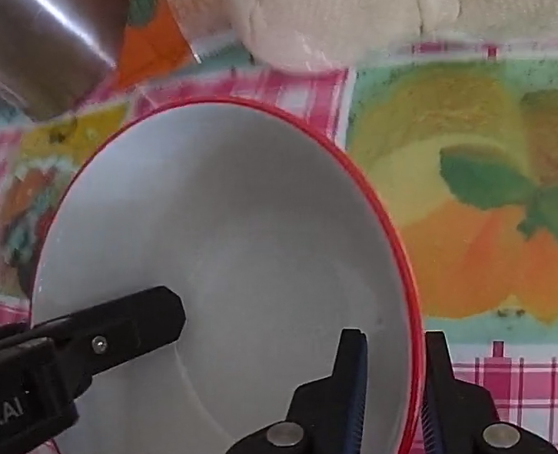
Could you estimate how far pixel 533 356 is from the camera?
128 mm

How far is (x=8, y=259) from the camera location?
261 mm

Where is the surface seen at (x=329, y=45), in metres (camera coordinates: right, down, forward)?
(0.018, -0.071, 0.176)

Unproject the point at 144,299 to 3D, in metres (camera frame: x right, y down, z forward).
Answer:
(-0.042, 0.022, 0.141)

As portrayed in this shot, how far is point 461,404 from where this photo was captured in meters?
0.081

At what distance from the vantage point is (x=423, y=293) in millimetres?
150

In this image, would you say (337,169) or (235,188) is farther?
(235,188)

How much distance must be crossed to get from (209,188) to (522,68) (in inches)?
4.99

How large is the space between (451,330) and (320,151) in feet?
0.248

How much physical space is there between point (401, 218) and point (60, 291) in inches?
4.58

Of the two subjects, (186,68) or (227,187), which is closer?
(227,187)

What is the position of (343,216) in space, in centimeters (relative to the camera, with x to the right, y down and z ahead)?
(1.7, -0.3, 12.1)

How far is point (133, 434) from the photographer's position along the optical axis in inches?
5.22

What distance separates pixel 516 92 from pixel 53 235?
0.553 feet

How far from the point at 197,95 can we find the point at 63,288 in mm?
128

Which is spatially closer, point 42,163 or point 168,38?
point 168,38

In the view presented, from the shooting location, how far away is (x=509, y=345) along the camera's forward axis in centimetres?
13.2

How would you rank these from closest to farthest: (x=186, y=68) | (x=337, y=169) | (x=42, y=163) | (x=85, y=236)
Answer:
(x=337, y=169), (x=85, y=236), (x=186, y=68), (x=42, y=163)

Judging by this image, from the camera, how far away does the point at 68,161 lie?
0.263 m

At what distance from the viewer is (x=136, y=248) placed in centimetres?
14.7

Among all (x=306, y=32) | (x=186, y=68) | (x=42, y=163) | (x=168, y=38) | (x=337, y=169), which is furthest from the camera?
(x=42, y=163)

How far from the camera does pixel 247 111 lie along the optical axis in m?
0.119

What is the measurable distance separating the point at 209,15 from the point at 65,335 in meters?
0.163
